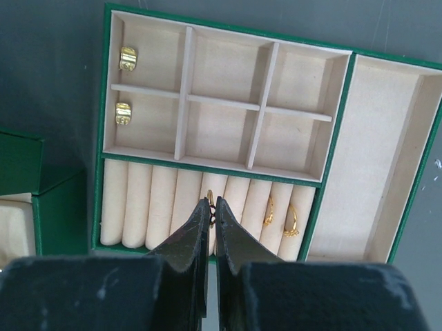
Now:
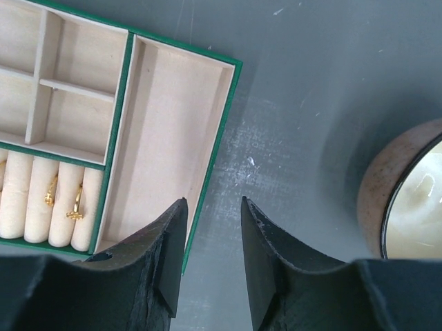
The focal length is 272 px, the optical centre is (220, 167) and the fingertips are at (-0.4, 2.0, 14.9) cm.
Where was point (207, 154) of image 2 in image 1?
[409, 162]
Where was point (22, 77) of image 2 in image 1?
[247, 107]
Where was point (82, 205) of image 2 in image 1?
[298, 223]
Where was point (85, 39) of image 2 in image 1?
[291, 64]
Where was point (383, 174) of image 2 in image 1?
out of view
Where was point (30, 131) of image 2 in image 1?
[253, 157]
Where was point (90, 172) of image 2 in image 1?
[304, 190]
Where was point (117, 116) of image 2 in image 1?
[335, 135]
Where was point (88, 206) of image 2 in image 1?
[301, 223]
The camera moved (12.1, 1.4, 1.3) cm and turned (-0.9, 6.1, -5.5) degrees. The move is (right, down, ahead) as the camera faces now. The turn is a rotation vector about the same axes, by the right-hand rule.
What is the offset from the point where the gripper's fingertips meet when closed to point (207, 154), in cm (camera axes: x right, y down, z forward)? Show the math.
In image 1: (409, 162)
Lens distortion: small
With the camera's turn undone = (409, 162) rotated by (0.9, -6.1, 5.5) degrees = (369, 174)
Disparity in x = 369 - 207 = 162 px
Pixels from centre = 369 - 220 = 149 px
Depth = (focal length · move right - pixels from centre · move ahead) / disparity = (272 · 12.1 - 149 · 1.3) / 162 = (3291.2 - 193.7) / 162 = 3097.5 / 162 = 19.1 cm
Right of the camera = (x - centre x) · depth / focal length = (207 - 220) · 19.1 / 272 = -0.9 cm
Down from the camera = (y - centre y) · depth / focal length = (154 - 167) · 19.1 / 272 = -0.9 cm
Offset = (right, down, depth) - fingertips = (-0.9, -0.9, 19.1) - (-0.4, 2.0, 14.9) = (-0.5, -2.9, 4.2) cm
Between the fingers? no
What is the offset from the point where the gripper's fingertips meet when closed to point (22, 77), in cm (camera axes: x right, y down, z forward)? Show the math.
In image 1: (247, 107)
Lens distortion: small
With the camera's turn undone = (247, 107) rotated by (0.9, -6.1, 5.5) degrees = (224, 104)
Disparity in x = 224 - 22 = 202 px
Pixels from centre = 224 - 220 = 4 px
Depth = (focal length · move right - pixels from centre · move ahead) / disparity = (272 · 12.1 - 4 · 1.3) / 202 = (3291.2 - 5.2) / 202 = 3286 / 202 = 16.3 cm
Right of the camera ≈ -12.1 cm
Down from the camera ≈ -5.5 cm
Offset = (right, down, depth) - fingertips = (-12.1, -5.5, 16.3) - (-0.4, 2.0, 14.9) = (-11.7, -7.5, 1.4) cm
Between the fingers? no
